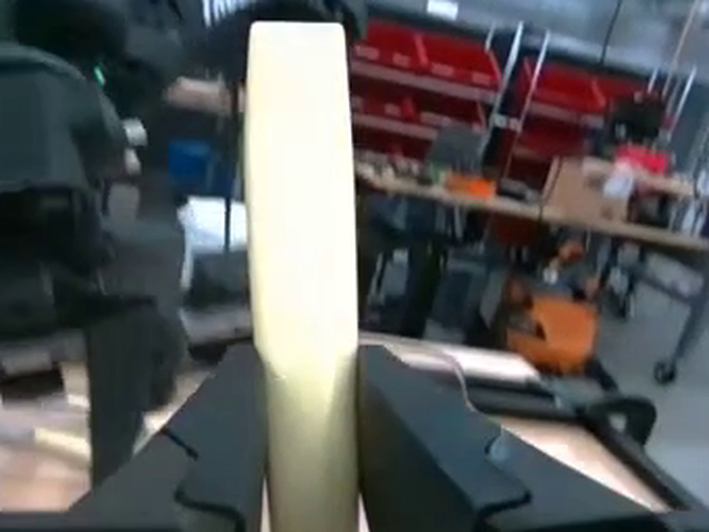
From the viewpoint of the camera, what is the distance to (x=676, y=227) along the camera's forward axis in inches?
140.91

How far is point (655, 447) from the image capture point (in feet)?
9.278

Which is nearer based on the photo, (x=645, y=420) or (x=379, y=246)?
(x=645, y=420)

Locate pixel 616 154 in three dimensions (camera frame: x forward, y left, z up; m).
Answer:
(4.180, -1.482, 0.647)

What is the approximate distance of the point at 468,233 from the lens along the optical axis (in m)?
3.617

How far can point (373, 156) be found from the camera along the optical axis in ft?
12.043

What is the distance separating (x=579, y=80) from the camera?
4.307 meters

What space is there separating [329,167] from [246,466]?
49 mm

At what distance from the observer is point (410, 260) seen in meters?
3.015

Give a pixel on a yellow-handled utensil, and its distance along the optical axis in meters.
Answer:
(302, 233), 0.096 meters

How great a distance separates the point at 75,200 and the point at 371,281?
2.849m

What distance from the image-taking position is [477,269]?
10.300ft

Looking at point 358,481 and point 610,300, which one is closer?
point 358,481

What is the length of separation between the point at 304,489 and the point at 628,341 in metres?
4.154

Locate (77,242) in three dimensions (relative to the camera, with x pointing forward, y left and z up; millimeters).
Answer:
(197, 85, 7)

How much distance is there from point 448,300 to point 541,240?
0.667m

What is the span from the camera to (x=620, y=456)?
2.495ft

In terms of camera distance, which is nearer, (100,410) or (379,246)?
(100,410)
